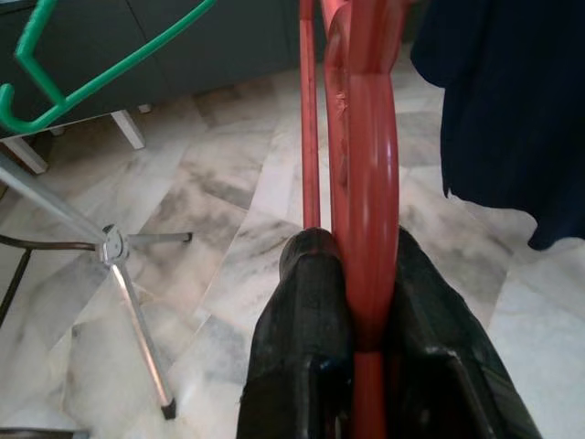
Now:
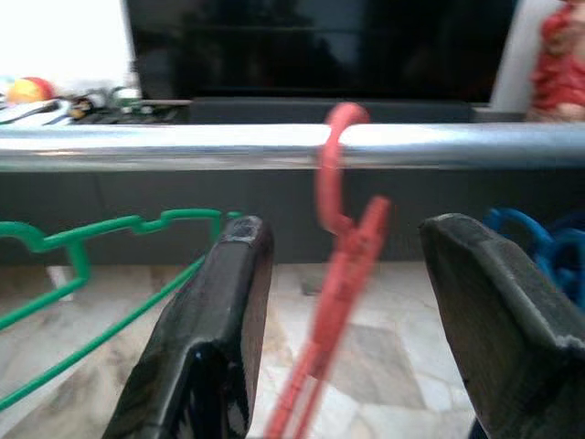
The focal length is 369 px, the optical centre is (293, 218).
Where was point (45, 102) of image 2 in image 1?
out of view
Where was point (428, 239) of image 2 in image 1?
on the gripper
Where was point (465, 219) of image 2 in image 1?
on the gripper
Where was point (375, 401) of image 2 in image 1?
[421, 164]
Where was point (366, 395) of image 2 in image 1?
[413, 161]
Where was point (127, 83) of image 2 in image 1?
out of view
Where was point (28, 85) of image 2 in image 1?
out of view
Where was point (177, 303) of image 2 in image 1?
on the gripper
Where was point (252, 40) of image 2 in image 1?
out of view
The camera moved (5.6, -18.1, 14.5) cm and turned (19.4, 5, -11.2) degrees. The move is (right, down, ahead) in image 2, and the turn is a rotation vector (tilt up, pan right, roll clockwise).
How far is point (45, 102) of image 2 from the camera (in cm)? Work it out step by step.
Same point in image 1: out of view, so can't triangulate
Estimated depth ≈ 101.6 cm
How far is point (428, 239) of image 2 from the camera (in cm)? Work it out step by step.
Same point in image 1: it moves with the camera, so can't triangulate
Estimated depth ≈ 9.4 cm
